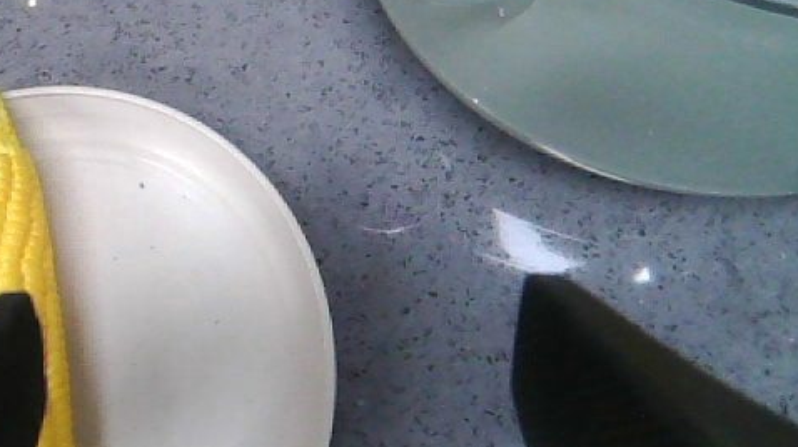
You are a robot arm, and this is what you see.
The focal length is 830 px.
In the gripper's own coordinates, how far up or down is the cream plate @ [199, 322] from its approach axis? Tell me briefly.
Move the gripper 9.5cm down.

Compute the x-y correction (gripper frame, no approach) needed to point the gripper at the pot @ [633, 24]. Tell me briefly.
Go 8.8cm right and 2.1cm up.

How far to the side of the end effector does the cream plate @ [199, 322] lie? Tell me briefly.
For the cream plate @ [199, 322]: 2.7cm left.

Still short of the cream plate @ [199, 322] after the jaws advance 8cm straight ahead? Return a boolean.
true

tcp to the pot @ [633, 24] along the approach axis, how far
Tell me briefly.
About 9.9cm.

